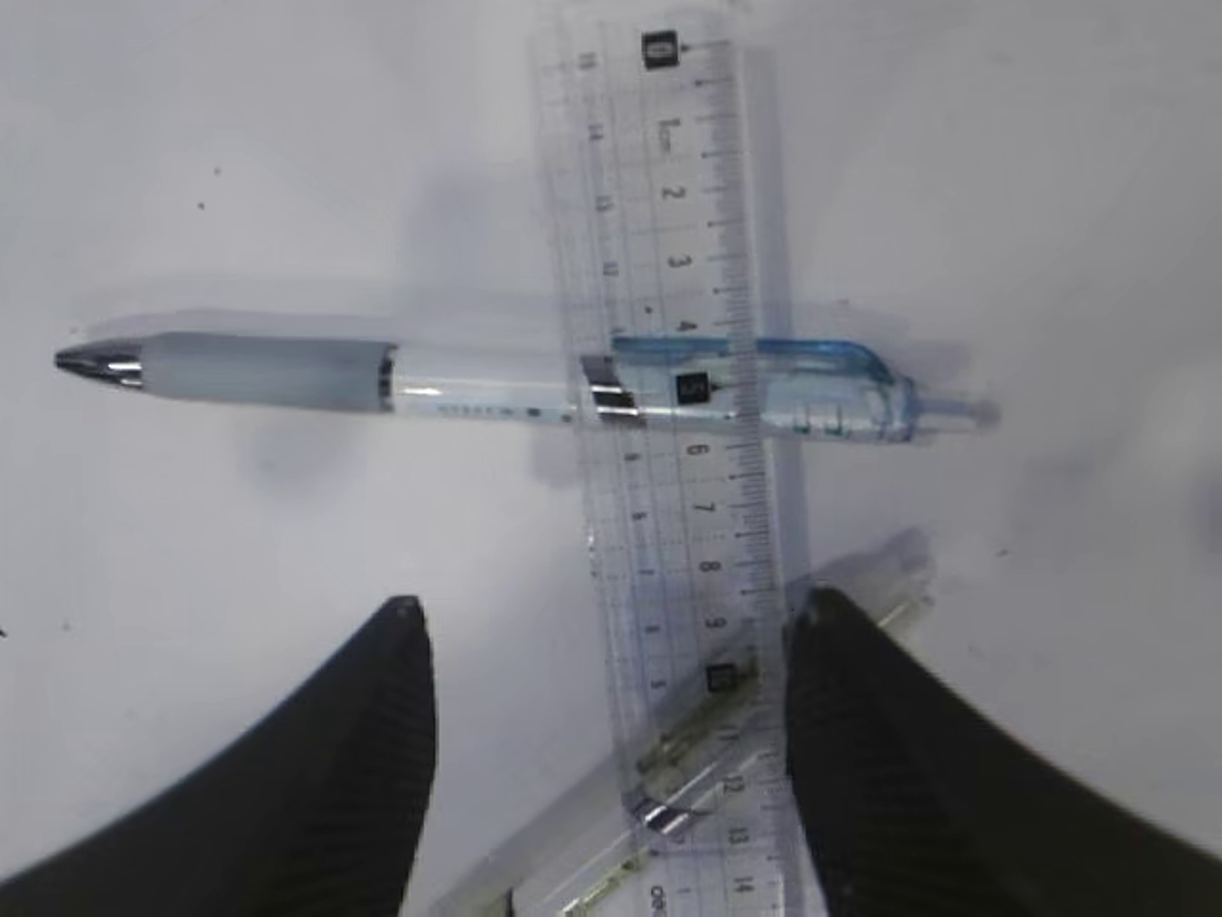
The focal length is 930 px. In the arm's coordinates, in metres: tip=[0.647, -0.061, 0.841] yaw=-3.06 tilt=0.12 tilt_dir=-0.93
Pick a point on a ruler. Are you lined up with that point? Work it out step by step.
Ruler: pixel (642, 134)
Where the gripper would land: (616, 492)
Error right in the image ~ 0.004 m
Error up in the image ~ 0.059 m
Image right, in the arm's axes = (cos(yaw), sin(yaw)) = (cos(-3.06), sin(-3.06)) = (-0.997, -0.082)
Image up, in the arm's axes = (-sin(yaw), cos(yaw)) = (0.082, -0.997)
Move = error right * image right + error up * image up = 0.004 * (-0.997, -0.082) + 0.059 * (0.082, -0.997) = (0.001, -0.059) m
New position = tip + move = (0.647, -0.061) + (0.001, -0.059) = (0.648, -0.120) m
Distance to move = sqrt(0.001**2 + (-0.059)**2) = 0.059 m
Lined up (within 0.02 m)? 0.059 >= 0.02, so no
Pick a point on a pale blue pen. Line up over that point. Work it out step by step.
Pale blue pen: pixel (825, 390)
Where the gripper would land: (616, 492)
Error right in the image ~ 0.034 m
Error up in the image ~ 0.020 m
Image right, in the arm's axes = (cos(yaw), sin(yaw)) = (cos(-3.06), sin(-3.06)) = (-0.997, -0.082)
Image up, in the arm's axes = (-sin(yaw), cos(yaw)) = (0.082, -0.997)
Move = error right * image right + error up * image up = 0.034 * (-0.997, -0.082) + 0.020 * (0.082, -0.997) = (-0.032, -0.023) m
New position = tip + move = (0.647, -0.061) + (-0.032, -0.023) = (0.615, -0.084) m
Distance to move = sqrt((-0.032)**2 + (-0.023)**2) = 0.039 m
Lined up to begin with (within 0.02 m)? 0.039 >= 0.02, so no
